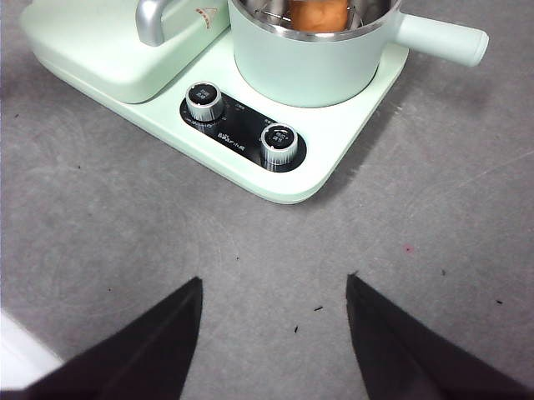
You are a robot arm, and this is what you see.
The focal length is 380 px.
Determine whether the potato at x=317, y=14 is positioned to the right of the gripper in the frame. Write 1 for yes and 0 for no.
1
Given the wrist camera frame, should the end effector be moved up or down to point directly at the potato at x=317, y=14?
Up
